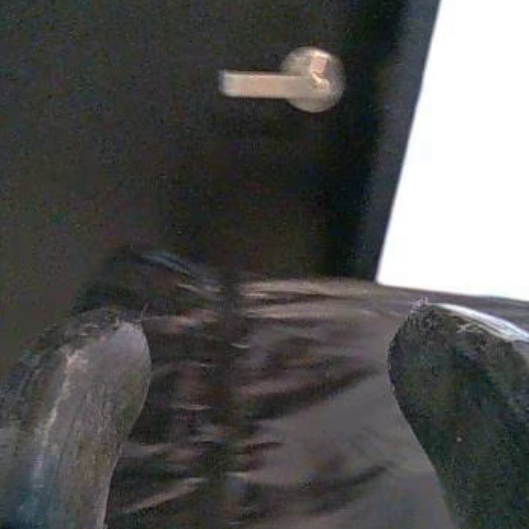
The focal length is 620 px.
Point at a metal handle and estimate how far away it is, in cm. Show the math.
Pixel: (309, 81)
Edges: (220, 79), (343, 79)
Size in pixels = 343 - 220 = 123 px
Real size ~ 13.2 cm
Distance = focal length * real size / size in pixels = 620 * 13.2 / 123 = 66.5 cm
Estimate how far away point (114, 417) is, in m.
0.084
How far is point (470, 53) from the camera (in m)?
0.602
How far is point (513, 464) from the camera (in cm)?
6.9
